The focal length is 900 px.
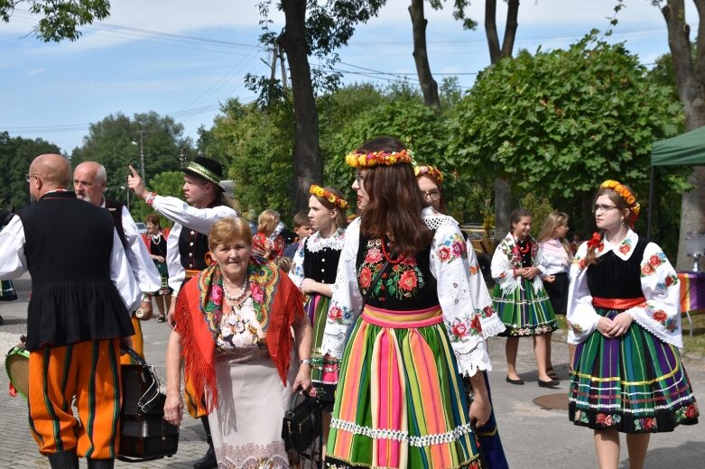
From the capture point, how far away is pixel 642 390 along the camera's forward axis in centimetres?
518

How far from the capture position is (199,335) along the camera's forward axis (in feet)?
14.7

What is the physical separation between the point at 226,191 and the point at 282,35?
1086cm

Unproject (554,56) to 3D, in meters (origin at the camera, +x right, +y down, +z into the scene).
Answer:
(3.04, -2.68, 13.61)

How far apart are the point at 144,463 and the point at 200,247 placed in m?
1.54

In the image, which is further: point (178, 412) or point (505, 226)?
point (505, 226)

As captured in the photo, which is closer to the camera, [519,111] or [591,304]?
[591,304]

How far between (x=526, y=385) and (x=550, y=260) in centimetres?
185

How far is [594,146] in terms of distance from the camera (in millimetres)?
12883

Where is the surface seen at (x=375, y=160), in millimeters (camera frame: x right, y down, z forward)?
(100, -313, 3842)

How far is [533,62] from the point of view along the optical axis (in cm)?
1372

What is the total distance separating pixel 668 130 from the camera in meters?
12.9

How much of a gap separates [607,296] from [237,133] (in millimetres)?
48764

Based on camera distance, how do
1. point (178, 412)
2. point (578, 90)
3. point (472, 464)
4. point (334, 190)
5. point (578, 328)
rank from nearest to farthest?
point (472, 464) < point (178, 412) < point (578, 328) < point (334, 190) < point (578, 90)

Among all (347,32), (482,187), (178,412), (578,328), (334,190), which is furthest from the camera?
(482,187)

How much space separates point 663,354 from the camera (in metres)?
5.24

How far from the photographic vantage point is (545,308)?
30.9 ft

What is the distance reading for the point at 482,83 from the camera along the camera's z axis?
14648mm

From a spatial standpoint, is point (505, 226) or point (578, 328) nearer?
point (578, 328)

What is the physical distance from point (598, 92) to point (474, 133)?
2.20 metres

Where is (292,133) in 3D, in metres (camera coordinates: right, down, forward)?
(-1.41, -2.37, 21.08)

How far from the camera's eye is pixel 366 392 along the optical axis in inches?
150

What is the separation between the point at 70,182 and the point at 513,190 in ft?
37.1
